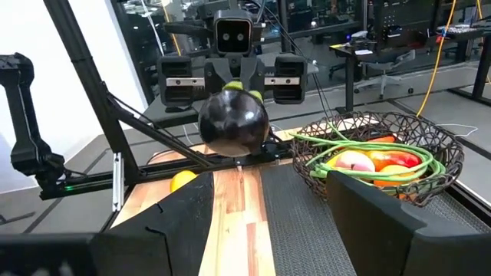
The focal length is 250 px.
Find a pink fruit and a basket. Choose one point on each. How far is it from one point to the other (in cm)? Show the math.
Pink fruit: at (354, 161), depth ~ 49.8 cm
Basket: at (362, 126), depth ~ 69.3 cm
Difference in the image plane ~ 13.3 cm
Depth difference = 69.3 - 49.8 = 19.5 cm
Distance = sqrt(difference in the image plane**2 + depth difference**2) = sqrt(13.3**2 + 19.5**2) = 23.6 cm
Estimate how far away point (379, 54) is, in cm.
210.5
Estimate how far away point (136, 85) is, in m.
3.675
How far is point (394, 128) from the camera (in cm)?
64.5
